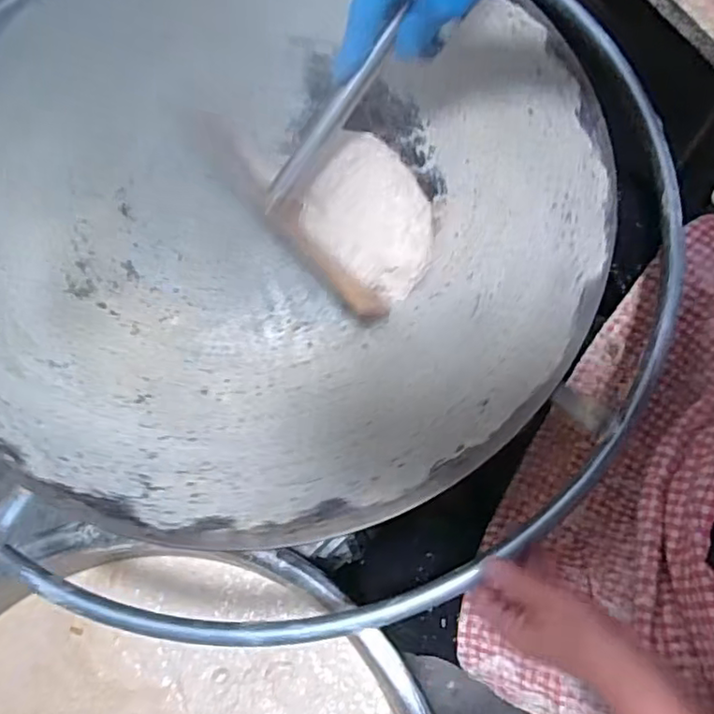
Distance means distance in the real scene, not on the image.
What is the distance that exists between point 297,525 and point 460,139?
0.34 meters

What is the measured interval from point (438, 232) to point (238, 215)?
164 millimetres

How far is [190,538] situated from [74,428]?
0.405 feet

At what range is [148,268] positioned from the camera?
510mm

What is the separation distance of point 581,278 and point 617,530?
0.754 feet

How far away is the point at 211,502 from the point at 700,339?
0.44 meters

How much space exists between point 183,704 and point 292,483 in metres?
0.33

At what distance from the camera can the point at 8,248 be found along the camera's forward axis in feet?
1.73

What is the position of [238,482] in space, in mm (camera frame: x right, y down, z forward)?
(-85, 93, 450)

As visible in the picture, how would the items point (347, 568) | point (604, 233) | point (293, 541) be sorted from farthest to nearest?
point (347, 568) > point (604, 233) > point (293, 541)

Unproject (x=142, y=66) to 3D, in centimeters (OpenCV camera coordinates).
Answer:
(-18.1, -24.8, 55.6)

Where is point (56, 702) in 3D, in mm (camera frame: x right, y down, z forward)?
(-300, 349, 624)

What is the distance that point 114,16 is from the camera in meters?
0.57

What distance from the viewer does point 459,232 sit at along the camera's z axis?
491mm

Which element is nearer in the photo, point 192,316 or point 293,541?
point 293,541

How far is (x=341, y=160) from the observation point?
493 millimetres

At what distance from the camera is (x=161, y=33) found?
22.21 inches

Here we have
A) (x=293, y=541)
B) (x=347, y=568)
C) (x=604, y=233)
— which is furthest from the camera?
(x=347, y=568)

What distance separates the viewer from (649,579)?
0.44 meters

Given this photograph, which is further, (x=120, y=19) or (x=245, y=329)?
(x=120, y=19)

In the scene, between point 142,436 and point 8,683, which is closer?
point 142,436

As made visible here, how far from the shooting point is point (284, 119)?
1.765 feet

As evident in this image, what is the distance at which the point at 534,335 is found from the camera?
1.514ft
